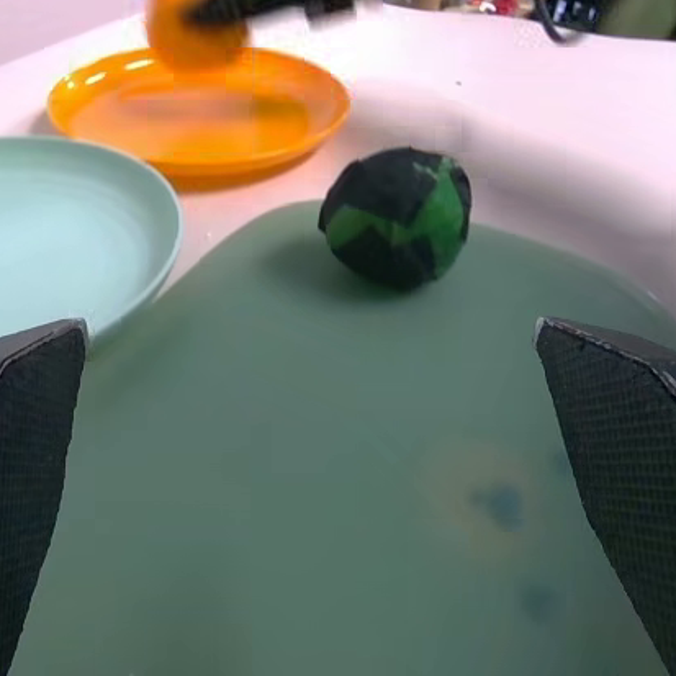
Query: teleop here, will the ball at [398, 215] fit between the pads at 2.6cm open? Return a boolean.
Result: False
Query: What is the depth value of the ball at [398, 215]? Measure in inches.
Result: 10.1
